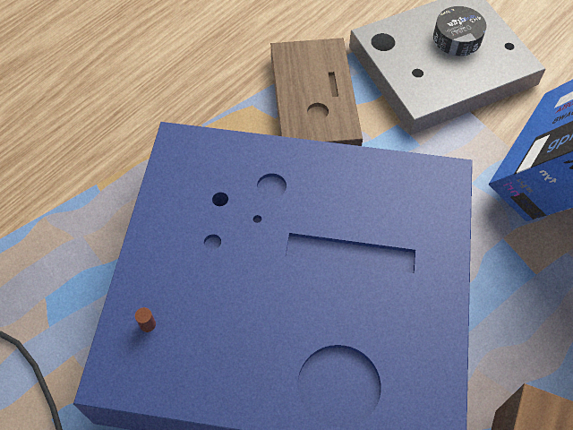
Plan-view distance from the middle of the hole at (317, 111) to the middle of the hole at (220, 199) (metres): 0.114 meters
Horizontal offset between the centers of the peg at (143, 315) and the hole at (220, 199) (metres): 0.091 meters
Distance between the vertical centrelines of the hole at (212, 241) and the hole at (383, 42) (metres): 0.224 meters
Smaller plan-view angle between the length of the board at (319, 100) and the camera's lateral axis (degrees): 84 deg
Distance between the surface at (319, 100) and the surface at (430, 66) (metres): 0.090 meters
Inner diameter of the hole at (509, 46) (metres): 0.008 meters
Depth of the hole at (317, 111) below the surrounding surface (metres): 0.004 meters
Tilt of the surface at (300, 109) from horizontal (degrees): 0 deg
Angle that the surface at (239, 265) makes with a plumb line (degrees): 90 deg
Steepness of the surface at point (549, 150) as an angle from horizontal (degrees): 62 deg
